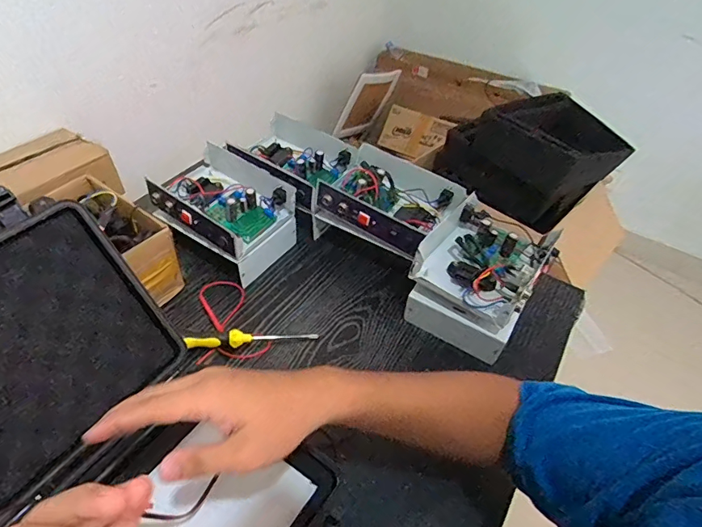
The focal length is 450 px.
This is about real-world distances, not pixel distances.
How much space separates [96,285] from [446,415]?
14.83 inches

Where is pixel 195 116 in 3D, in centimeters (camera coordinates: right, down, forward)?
(-59.0, -55.4, 164.2)

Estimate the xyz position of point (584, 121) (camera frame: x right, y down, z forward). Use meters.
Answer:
(0.487, -0.299, 0.992)

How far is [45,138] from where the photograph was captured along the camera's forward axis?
0.99 metres

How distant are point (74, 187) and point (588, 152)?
3.106 ft

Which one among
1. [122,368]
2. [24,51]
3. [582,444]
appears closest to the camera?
[582,444]

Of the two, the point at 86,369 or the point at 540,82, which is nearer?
the point at 86,369

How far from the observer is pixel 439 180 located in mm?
772

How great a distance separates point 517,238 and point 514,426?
0.33 metres

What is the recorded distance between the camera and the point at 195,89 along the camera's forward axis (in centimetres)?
157.5

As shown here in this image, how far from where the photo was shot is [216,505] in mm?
426

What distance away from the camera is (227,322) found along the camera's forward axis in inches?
26.70

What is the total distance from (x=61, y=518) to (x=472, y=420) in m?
0.33

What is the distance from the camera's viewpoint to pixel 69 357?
1.425ft

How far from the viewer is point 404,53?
202.0 centimetres

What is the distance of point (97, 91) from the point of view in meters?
1.44

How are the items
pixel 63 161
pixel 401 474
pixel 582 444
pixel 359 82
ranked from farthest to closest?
1. pixel 359 82
2. pixel 63 161
3. pixel 401 474
4. pixel 582 444

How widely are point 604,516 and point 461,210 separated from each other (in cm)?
49.6

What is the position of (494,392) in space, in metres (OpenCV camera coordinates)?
(0.138, 0.125, 0.449)

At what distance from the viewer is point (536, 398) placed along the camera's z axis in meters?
0.44

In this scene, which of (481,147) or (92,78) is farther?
(92,78)

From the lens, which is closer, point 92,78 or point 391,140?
point 92,78

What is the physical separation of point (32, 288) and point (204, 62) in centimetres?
133.1
